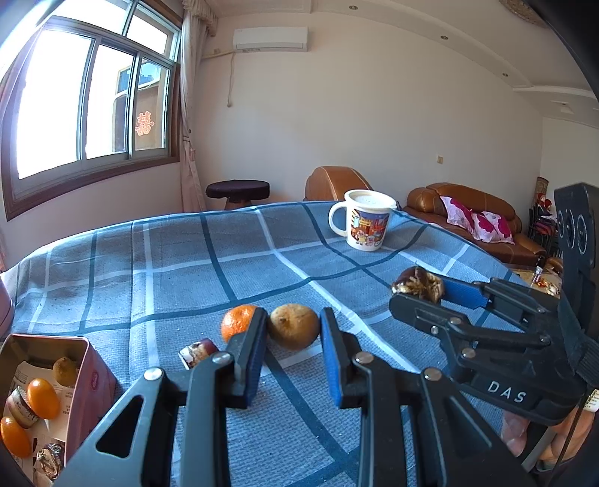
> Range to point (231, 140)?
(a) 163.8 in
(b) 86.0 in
b
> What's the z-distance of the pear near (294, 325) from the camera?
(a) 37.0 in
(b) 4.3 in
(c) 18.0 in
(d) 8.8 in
b
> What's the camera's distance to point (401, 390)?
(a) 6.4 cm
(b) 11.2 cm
a
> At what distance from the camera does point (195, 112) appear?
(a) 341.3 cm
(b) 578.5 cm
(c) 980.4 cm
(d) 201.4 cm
d
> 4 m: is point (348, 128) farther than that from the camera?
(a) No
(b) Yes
a
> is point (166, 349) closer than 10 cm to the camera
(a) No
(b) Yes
a
